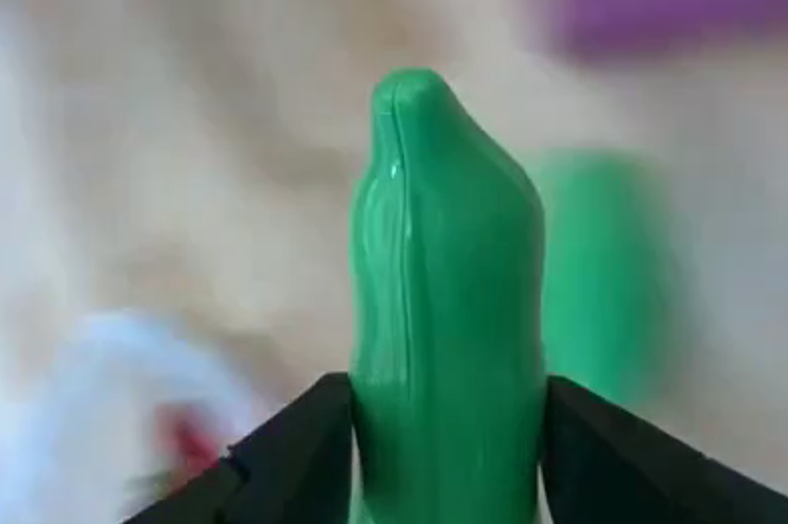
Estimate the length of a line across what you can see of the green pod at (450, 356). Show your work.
Real size ~ 2.8 cm
Endpoints: (352, 356), (541, 356)
Size in pixels = 541 - 352 = 189 px
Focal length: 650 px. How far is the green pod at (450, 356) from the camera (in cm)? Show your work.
Distance = focal length * real size / size in pixels = 650 * 2.8 / 189 = 9.6 cm
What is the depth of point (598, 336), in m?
0.215
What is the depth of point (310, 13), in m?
0.262
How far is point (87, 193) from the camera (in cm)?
30.6
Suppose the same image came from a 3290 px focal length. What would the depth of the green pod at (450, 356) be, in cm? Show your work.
Distance = focal length * real size / size in pixels = 3290 * 2.8 / 189 = 48.7 cm
